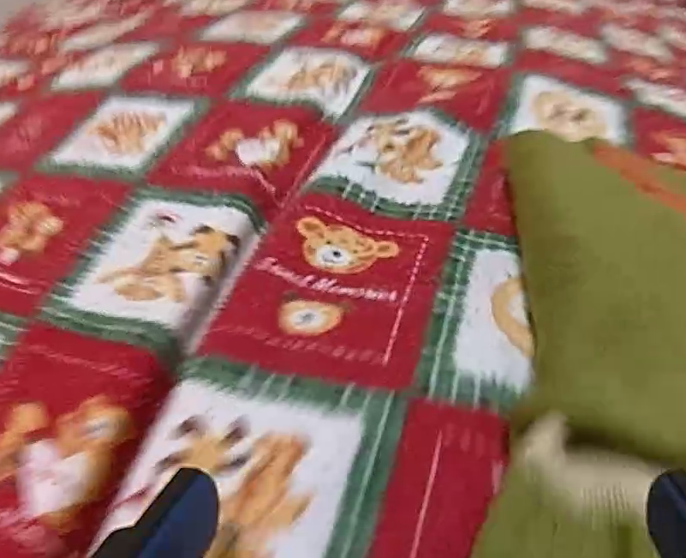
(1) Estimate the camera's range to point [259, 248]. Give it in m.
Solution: Approx. 0.210 meters
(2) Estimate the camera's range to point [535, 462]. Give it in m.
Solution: Approx. 0.117 meters
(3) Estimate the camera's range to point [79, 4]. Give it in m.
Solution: Approx. 0.619 meters
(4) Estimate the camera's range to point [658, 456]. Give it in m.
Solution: Approx. 0.117 meters
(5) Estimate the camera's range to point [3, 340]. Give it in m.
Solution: Approx. 0.180 meters
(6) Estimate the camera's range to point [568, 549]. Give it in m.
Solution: Approx. 0.104 meters
